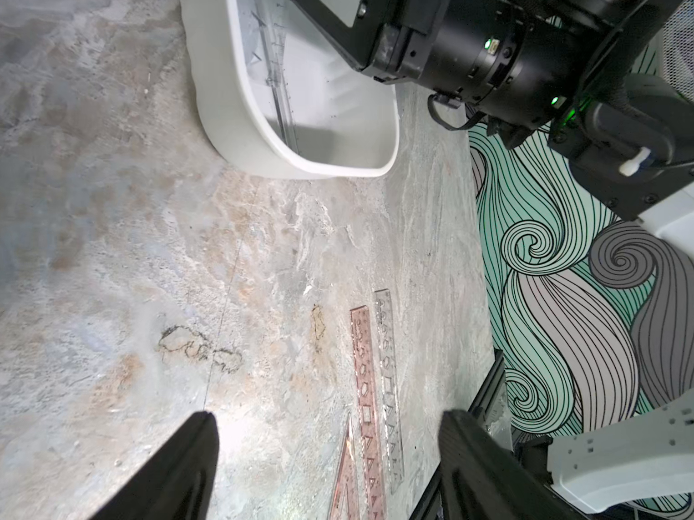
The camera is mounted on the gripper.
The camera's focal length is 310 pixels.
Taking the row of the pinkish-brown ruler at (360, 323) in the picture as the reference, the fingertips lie below it.
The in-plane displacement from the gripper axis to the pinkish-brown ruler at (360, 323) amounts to 3.3 centimeters right and 11.6 centimeters down.
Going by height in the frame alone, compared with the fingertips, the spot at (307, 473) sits lower.
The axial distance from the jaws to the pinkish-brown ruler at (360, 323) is 18.8 centimeters.
